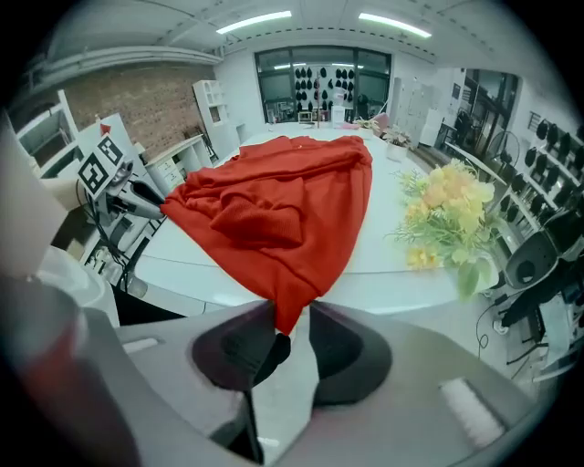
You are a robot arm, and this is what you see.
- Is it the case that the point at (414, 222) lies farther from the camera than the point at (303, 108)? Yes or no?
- no
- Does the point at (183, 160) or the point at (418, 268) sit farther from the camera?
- the point at (183, 160)
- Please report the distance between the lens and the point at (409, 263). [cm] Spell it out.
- twelve centimetres
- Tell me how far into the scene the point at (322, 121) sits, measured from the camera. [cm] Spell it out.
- three hundred twenty-seven centimetres
